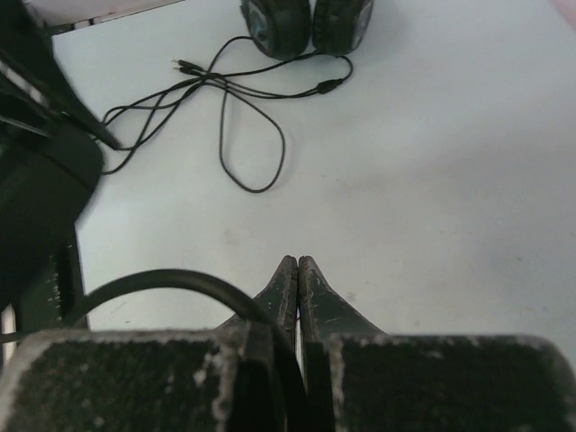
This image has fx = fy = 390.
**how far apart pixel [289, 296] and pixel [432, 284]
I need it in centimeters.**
34.1 cm.

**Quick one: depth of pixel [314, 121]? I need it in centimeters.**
49.0 cm.

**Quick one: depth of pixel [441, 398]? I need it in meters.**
0.030 m.

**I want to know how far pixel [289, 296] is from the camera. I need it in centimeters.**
10.1 cm.

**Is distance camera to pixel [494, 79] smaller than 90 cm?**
Yes.

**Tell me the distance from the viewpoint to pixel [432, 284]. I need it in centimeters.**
40.2 cm.

